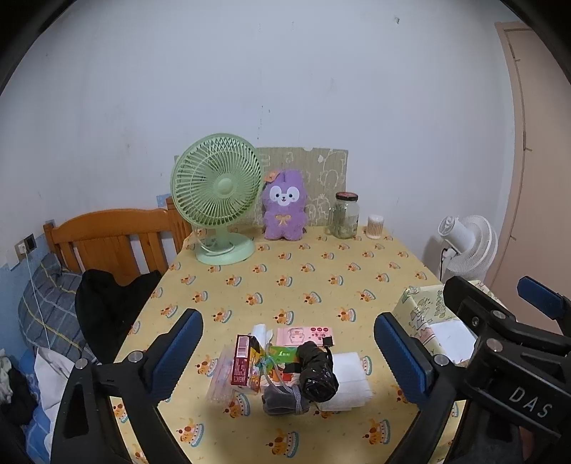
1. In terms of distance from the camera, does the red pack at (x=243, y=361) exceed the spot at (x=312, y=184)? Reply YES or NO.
NO
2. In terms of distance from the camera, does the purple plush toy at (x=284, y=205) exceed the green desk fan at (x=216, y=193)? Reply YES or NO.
YES
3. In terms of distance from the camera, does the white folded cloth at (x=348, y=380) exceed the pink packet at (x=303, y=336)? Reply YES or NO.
NO
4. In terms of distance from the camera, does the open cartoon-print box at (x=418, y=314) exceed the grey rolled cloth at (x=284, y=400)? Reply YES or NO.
YES
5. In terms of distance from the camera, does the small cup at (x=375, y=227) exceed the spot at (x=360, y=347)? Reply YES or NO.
YES
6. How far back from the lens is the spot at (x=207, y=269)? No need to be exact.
53cm
